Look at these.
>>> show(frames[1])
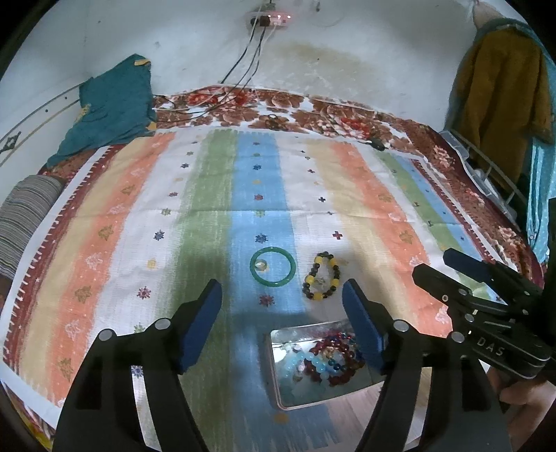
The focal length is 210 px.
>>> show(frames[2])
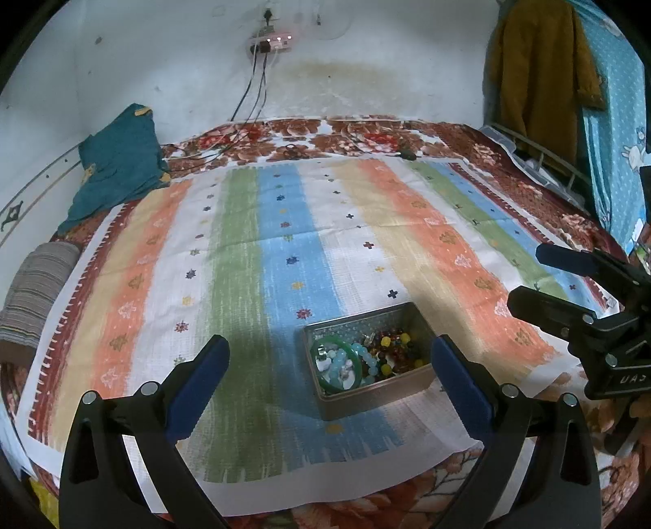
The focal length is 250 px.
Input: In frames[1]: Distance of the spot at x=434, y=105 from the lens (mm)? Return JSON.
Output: {"result_mm": 874}
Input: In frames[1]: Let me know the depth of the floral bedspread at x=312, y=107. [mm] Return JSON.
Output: {"result_mm": 826}
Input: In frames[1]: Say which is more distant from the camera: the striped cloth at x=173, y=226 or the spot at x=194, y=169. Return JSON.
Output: {"result": "spot at x=194, y=169"}
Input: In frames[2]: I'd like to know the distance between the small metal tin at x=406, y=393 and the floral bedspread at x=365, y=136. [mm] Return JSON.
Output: {"result_mm": 942}
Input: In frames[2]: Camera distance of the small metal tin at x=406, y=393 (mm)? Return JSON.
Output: {"result_mm": 248}
